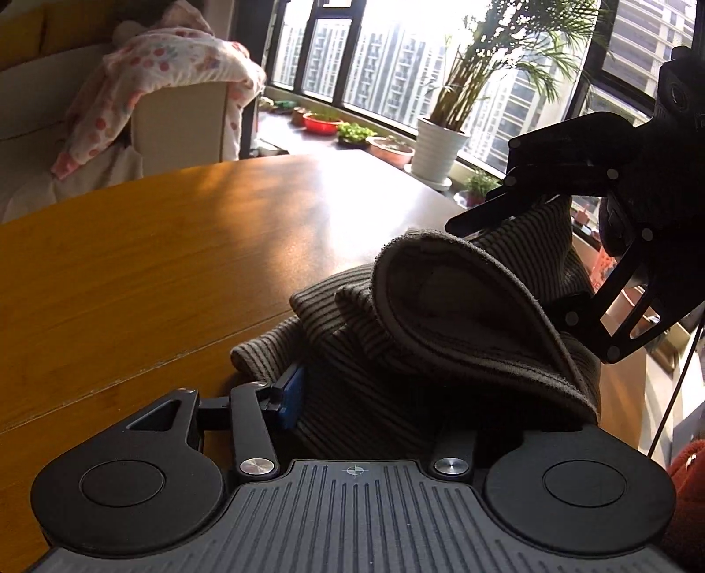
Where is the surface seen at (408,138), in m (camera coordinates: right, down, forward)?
(0.416, -1.159, 2.287)

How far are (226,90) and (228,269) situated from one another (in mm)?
636

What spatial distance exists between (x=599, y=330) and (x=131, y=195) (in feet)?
1.305

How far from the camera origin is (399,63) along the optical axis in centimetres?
216.0

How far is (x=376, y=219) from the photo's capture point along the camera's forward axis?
339 mm

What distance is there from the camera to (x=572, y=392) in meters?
0.067

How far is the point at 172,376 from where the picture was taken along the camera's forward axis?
15.4cm

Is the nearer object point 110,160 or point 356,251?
point 356,251

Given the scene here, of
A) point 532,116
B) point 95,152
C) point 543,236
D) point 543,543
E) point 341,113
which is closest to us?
point 543,543

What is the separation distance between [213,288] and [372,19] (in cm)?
301.3

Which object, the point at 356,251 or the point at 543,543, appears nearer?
the point at 543,543

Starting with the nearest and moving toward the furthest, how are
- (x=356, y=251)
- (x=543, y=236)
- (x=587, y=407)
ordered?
1. (x=587, y=407)
2. (x=543, y=236)
3. (x=356, y=251)

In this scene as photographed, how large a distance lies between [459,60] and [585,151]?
76.72 inches

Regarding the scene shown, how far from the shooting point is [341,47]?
246.5 cm

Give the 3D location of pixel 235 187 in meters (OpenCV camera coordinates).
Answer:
(-0.128, -0.113, 0.328)

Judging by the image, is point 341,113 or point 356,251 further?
point 341,113

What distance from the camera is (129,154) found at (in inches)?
21.61

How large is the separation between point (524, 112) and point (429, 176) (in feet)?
2.556

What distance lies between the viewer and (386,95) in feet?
7.842

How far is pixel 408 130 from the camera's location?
7.696 ft

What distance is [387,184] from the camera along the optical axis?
0.427 m

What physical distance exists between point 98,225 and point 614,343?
1.263 ft

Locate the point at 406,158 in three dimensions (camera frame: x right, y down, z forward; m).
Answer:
(0.361, -0.901, 2.096)
